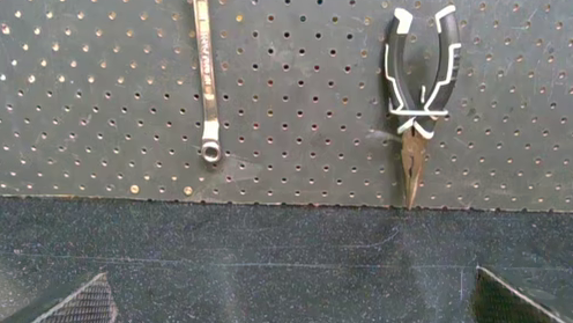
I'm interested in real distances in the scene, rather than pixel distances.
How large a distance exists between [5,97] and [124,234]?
16.2 cm

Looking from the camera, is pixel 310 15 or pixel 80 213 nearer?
pixel 310 15

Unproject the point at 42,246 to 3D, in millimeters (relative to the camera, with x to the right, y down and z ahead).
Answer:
(-205, 71, 311)

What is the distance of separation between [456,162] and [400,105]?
0.094 m

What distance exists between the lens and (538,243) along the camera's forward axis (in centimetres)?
32.7

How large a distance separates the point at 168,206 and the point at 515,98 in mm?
331

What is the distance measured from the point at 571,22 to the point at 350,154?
0.670 ft

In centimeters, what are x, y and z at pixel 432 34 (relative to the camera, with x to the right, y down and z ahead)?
(11.8, -10.3, 30.2)

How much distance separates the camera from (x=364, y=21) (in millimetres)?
300

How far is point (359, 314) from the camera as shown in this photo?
0.265m

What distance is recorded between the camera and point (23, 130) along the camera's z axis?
34.0 centimetres

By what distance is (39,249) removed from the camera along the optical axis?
30.9 cm

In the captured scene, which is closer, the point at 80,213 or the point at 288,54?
the point at 288,54

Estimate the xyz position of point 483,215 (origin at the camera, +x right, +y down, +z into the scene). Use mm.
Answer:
(188, 52, 359)

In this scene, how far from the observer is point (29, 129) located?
0.339 m

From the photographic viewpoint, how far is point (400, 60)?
30.1 centimetres

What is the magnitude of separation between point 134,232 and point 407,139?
0.250m

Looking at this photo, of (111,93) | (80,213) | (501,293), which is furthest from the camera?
(80,213)

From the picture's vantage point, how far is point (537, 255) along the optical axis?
31.5 cm

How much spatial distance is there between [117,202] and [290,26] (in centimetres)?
23.5

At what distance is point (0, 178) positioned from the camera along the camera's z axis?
360mm

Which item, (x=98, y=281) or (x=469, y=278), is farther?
(x=469, y=278)

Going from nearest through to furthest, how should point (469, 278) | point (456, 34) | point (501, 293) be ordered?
point (501, 293) < point (456, 34) < point (469, 278)
